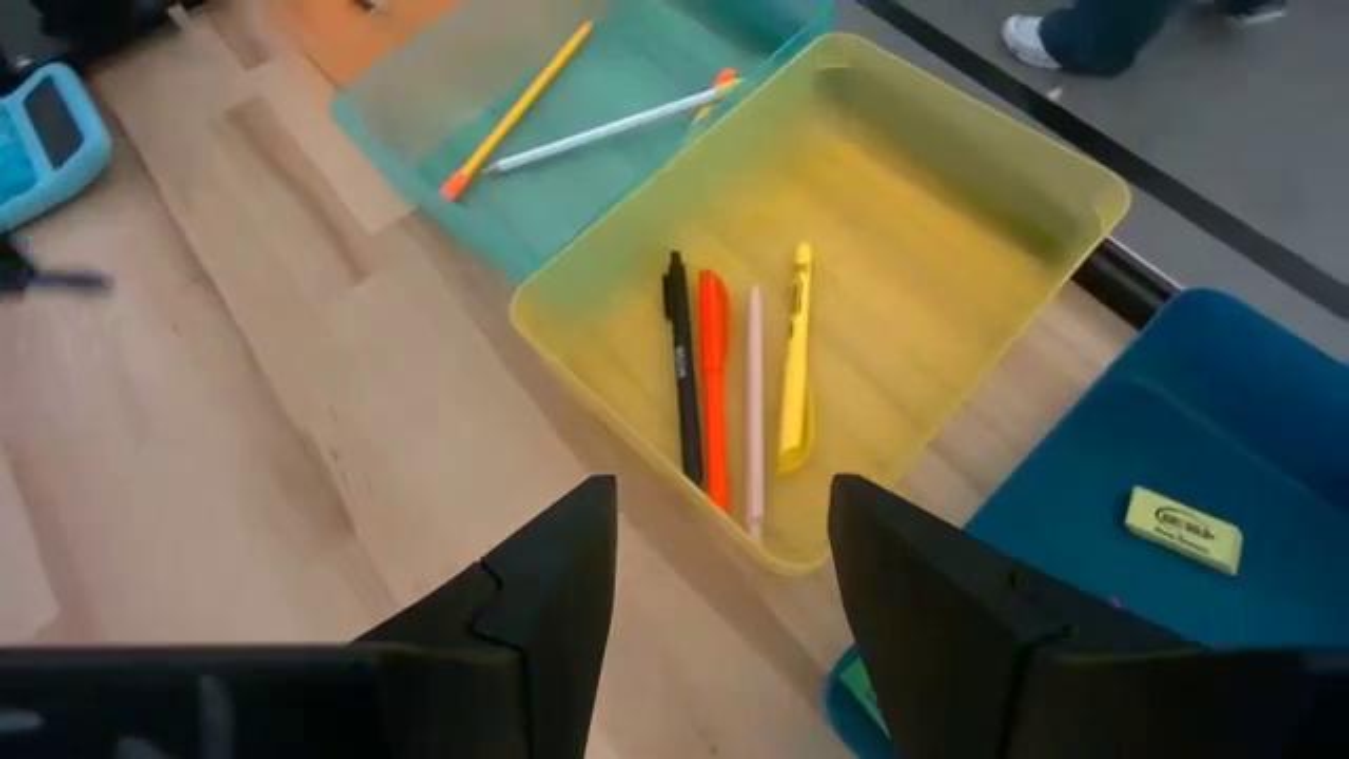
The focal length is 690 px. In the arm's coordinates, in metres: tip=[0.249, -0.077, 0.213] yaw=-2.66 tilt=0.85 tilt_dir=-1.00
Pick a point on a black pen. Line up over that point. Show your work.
Black pen: at (677, 283)
Where the gripper would land: (747, 654)
Offset right in the picture: about -0.031 m
Offset up in the picture: about 0.198 m
Picture right, in the arm's axes = (cos(yaw), sin(yaw)) = (cos(-2.66), sin(-2.66)) = (-0.886, -0.463)
Picture up, in the arm's axes = (-sin(yaw), cos(yaw)) = (0.463, -0.886)
Move = offset right * picture right + offset up * picture up = -0.031 * (-0.886, -0.463) + 0.198 * (0.463, -0.886) = (0.119, -0.161) m
Goal = tip + move = (0.249, -0.077) + (0.119, -0.161) = (0.368, -0.238) m
Length of the move = sqrt(0.119^2 + (-0.161)^2) = 0.200 m
Lined up before moving (within 0.02 m)? 0.200 >= 0.02, so no
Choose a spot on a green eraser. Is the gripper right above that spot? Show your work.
Green eraser: at (1164, 519)
Where the gripper would land: (747, 654)
Offset right in the picture: about 0.197 m
Offset up in the picture: about 0.055 m
Picture right, in the arm's axes = (cos(yaw), sin(yaw)) = (cos(-2.66), sin(-2.66)) = (-0.886, -0.463)
Picture up, in the arm's axes = (-sin(yaw), cos(yaw)) = (0.463, -0.886)
Move = offset right * picture right + offset up * picture up = 0.197 * (-0.886, -0.463) + 0.055 * (0.463, -0.886) = (-0.149, -0.140) m
Goal = tip + move = (0.249, -0.077) + (-0.149, -0.140) = (0.100, -0.217) m
Length of the move = sqrt((-0.149)^2 + (-0.140)^2) = 0.204 m
Lined up (within 0.02 m)? 0.204 >= 0.02, so no
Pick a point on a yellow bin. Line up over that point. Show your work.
Yellow bin: at (953, 211)
Where the gripper would land: (747, 654)
Offset right in the picture: about 0.135 m
Offset up in the picture: about 0.246 m
Picture right, in the arm's axes = (cos(yaw), sin(yaw)) = (cos(-2.66), sin(-2.66)) = (-0.886, -0.463)
Picture up, in the arm's axes = (-sin(yaw), cos(yaw)) = (0.463, -0.886)
Move = offset right * picture right + offset up * picture up = 0.135 * (-0.886, -0.463) + 0.246 * (0.463, -0.886) = (-0.006, -0.280) m
Goal = tip + move = (0.249, -0.077) + (-0.006, -0.280) = (0.243, -0.357) m
Length of the move = sqrt((-0.006)^2 + (-0.280)^2) = 0.280 m
Lined up before moving (within 0.02 m)? 0.280 >= 0.02, so no
